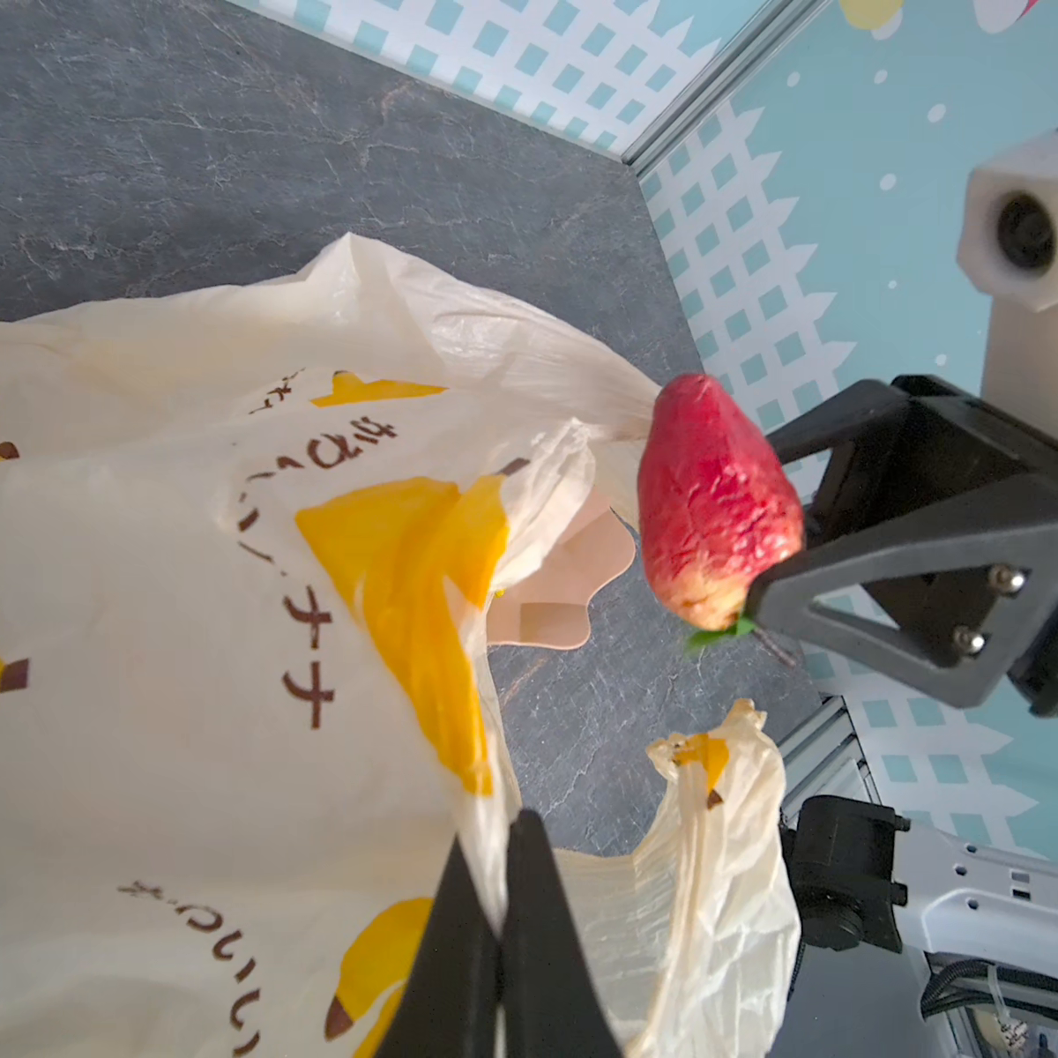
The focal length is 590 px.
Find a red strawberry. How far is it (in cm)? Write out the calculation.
Location: (718, 497)
Opposite edges: (711, 377), (728, 626)
Span in pixels = sqrt((728 - 711)**2 + (626 - 377)**2) = 250 px
Actual span ~ 6.8 cm
Depth = focal length * actual span / span in pixels = 590 * 6.8 / 250 = 16.0 cm
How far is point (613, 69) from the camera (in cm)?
70.6
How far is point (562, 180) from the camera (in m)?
0.699
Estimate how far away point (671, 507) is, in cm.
16.8
